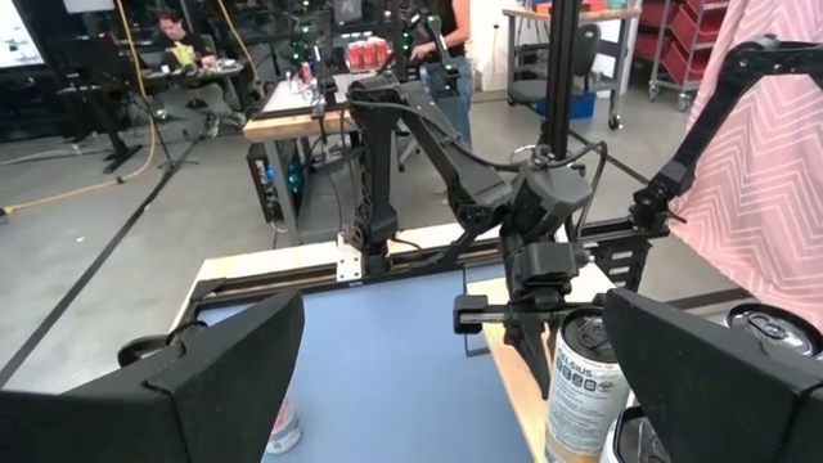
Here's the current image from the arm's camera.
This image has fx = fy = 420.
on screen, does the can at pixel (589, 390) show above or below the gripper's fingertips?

below

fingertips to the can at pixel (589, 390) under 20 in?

yes

